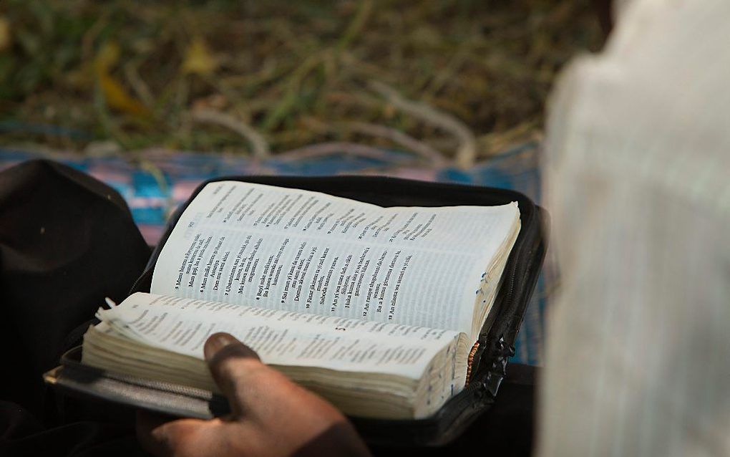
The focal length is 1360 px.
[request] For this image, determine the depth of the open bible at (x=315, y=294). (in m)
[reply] 0.681 m
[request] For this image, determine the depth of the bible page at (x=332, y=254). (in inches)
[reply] 27.4 in
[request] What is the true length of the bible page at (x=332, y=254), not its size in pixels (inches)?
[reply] 6.5 in
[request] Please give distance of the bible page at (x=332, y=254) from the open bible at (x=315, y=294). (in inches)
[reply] 1.0 in
